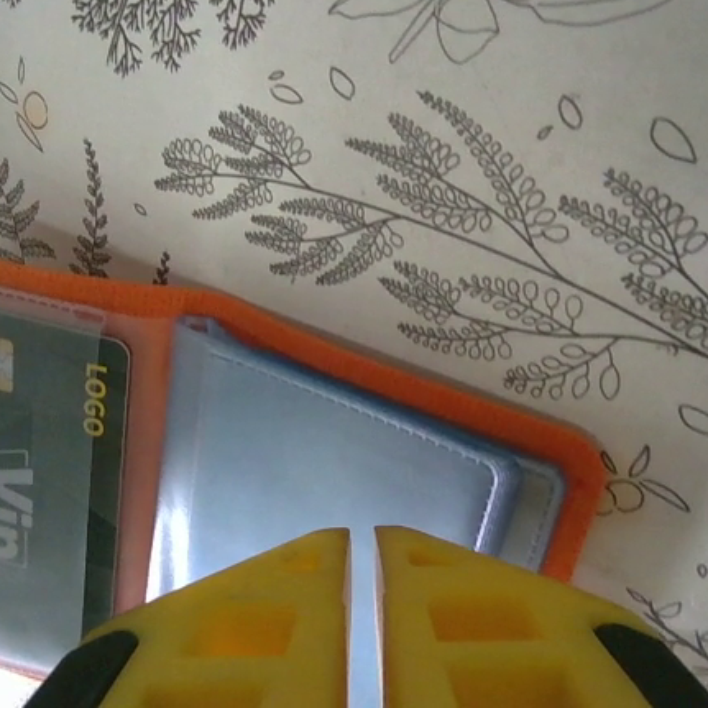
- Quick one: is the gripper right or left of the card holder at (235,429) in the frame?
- Right
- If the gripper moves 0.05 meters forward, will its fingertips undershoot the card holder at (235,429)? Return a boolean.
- False
